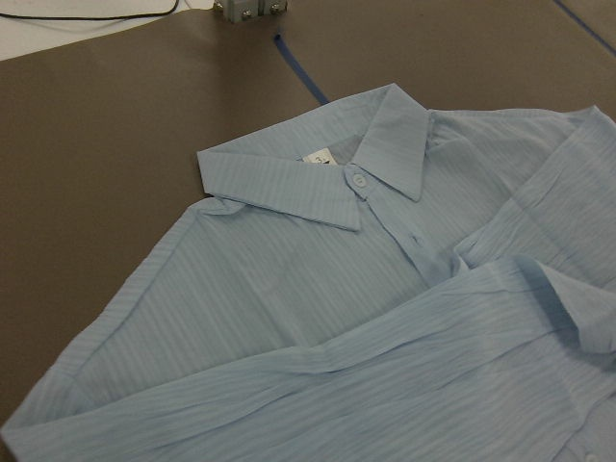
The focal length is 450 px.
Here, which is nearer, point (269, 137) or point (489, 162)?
point (269, 137)

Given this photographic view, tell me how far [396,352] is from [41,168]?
285 mm

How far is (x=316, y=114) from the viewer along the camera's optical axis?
400 mm

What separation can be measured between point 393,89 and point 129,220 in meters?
0.264

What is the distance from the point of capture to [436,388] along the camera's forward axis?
0.970 feet

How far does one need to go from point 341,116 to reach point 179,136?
14.2 cm

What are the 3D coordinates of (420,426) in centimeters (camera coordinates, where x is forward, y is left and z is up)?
(28.3, -7.0, -12.2)

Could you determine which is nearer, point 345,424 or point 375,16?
point 345,424

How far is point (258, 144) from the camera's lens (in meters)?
0.372

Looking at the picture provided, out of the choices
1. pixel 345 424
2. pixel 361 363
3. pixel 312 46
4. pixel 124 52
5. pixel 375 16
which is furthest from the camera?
pixel 375 16

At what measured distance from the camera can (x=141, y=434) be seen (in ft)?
0.838

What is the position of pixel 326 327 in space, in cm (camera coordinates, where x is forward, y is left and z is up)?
(30.7, -1.3, -6.5)

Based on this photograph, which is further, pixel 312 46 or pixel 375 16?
pixel 375 16

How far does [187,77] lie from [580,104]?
0.413 metres

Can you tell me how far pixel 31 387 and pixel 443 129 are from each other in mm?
380

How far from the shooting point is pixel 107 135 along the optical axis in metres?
0.349

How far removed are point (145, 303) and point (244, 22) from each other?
296mm

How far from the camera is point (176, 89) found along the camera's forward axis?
38.4 centimetres

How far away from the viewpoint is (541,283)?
1.165 feet

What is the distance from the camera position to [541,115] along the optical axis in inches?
18.07

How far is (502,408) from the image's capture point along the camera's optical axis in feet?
0.968

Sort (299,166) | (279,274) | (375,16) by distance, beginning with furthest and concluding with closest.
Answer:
(375,16), (299,166), (279,274)

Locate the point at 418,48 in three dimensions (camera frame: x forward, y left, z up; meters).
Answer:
(0.475, -0.116, 0.197)
